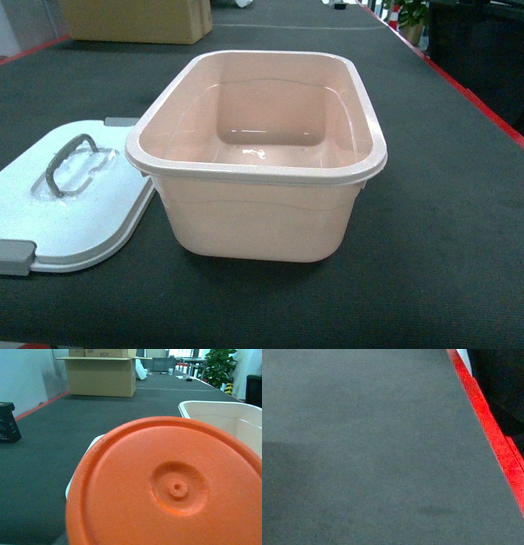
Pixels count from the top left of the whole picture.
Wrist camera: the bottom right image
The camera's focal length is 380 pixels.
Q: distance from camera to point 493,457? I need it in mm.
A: ~561 millimetres.
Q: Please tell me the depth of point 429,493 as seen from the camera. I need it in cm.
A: ~47.6 centimetres.
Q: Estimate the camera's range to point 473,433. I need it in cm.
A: ~62.4 centimetres.
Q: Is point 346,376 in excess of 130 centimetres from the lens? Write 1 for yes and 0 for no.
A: 0
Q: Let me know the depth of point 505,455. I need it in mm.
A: ~575 millimetres.
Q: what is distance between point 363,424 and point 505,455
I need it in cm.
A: ~22.5 centimetres.
